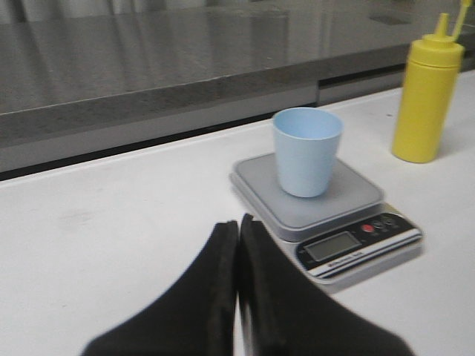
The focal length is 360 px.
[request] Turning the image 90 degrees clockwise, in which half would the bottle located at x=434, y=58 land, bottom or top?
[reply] bottom
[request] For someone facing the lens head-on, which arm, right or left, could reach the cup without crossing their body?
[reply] left
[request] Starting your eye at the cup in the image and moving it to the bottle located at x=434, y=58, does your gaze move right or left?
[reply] right
